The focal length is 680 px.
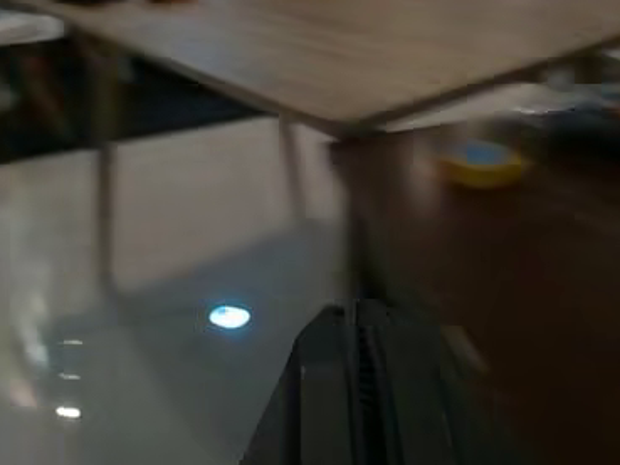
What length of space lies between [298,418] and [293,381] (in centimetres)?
1.7

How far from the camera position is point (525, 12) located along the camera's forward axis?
0.90m

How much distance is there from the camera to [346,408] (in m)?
0.08

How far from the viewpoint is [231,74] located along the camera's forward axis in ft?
2.57

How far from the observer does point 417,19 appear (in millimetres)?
913

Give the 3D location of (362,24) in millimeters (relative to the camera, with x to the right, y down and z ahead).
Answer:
(70, -279, 918)

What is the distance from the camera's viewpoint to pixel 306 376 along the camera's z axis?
86mm

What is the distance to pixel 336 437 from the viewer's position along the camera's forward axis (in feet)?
0.23

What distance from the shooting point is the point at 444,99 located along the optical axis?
66.3 cm

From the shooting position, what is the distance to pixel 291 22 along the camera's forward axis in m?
0.94

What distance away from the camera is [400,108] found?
0.64 m

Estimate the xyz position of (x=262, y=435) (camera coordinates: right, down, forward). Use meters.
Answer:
(-0.006, 0.025, 0.083)

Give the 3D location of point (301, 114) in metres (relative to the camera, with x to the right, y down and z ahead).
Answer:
(-0.008, -0.115, 0.666)

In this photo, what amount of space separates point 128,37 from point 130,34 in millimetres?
10
